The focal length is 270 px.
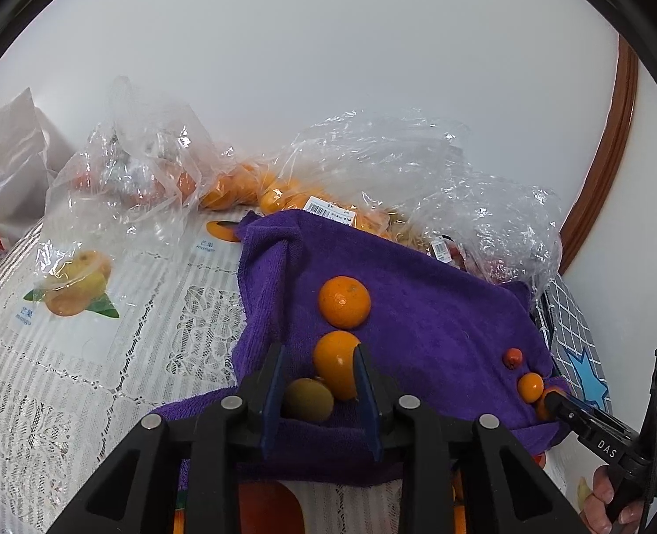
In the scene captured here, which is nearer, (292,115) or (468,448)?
(468,448)

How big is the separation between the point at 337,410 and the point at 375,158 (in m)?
0.305

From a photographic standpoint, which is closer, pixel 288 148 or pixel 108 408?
pixel 108 408

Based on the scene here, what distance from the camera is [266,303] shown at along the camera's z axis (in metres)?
0.151

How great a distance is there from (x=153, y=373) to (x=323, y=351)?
0.100m

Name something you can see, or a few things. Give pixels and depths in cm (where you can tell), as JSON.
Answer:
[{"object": "purple towel", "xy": [412, 303], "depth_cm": 26.4}, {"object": "small olive-green fruit", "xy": [309, 400], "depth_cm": 11.8}, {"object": "lace tablecloth", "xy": [82, 373]}, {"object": "oval orange fruit", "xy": [335, 367], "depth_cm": 14.2}, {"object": "round orange", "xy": [344, 301], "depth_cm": 18.9}]

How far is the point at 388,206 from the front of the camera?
35.0 centimetres

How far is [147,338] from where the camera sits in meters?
0.134

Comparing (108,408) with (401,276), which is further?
(401,276)

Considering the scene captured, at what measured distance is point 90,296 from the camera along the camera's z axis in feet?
0.435

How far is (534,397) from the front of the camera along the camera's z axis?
0.612 feet

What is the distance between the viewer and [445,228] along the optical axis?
0.344 meters

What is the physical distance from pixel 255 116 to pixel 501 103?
412 mm

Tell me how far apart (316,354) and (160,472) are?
11.1 cm

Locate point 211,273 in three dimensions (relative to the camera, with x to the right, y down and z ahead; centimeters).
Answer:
(-9.3, 0.5, 20.1)

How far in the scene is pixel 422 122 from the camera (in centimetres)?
26.8

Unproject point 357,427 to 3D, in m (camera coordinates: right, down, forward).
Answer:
(0.018, 0.093, 0.137)

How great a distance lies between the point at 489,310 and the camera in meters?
0.307
